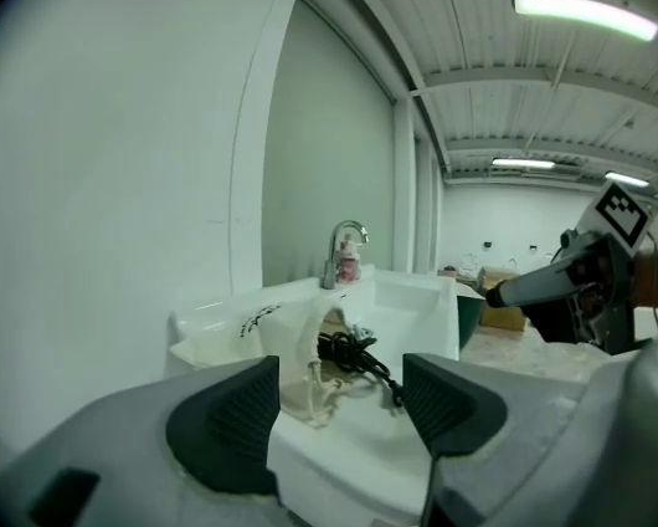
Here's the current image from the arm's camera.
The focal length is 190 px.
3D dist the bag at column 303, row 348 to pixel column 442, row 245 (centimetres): 464.0
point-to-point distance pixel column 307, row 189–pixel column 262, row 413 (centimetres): 90.1
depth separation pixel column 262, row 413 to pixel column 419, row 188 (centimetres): 246.9
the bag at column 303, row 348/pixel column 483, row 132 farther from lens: pixel column 483, row 132
